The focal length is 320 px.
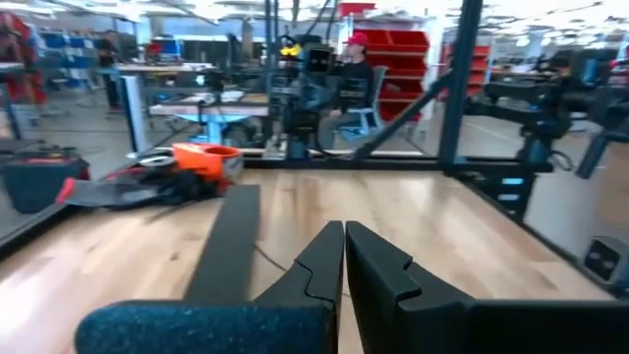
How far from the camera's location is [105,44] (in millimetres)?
4497

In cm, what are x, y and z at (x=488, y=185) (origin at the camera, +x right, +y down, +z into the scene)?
(40.4, 1.4, 74.5)

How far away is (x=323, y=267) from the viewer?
0.069 metres

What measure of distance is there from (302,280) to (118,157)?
12.509 feet

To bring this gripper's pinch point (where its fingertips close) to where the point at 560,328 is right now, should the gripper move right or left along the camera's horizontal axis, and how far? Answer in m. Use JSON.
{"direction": "right", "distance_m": 0.017}

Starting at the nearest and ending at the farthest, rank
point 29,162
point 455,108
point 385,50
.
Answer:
point 455,108 < point 29,162 < point 385,50

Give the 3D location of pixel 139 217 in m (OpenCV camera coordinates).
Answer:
(-0.283, 0.061, 0.504)

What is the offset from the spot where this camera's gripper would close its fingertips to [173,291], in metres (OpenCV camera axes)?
(-0.167, 0.103, 0.237)

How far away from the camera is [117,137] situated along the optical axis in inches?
156.57

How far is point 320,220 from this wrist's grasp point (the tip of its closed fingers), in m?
0.404

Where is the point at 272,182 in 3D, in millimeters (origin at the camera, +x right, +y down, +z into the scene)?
(-91, 6, 661)

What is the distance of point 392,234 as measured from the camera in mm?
475

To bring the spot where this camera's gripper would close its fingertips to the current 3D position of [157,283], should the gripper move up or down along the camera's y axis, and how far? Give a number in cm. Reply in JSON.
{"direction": "down", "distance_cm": 9.9}

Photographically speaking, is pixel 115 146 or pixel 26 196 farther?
pixel 115 146

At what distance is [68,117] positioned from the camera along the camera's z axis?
14.912 feet

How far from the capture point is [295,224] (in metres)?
0.495

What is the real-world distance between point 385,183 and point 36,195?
2.916m

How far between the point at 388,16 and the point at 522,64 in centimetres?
196.8

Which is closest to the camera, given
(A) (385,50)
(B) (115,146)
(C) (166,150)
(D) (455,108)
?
(D) (455,108)

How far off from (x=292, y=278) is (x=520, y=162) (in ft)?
2.722

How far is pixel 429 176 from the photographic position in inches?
27.99

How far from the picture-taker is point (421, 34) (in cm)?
320.6

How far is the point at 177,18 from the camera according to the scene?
172.01 inches

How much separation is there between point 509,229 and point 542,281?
129 millimetres

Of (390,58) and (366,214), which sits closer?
(366,214)

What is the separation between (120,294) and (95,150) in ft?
12.597

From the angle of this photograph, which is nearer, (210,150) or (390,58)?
(210,150)
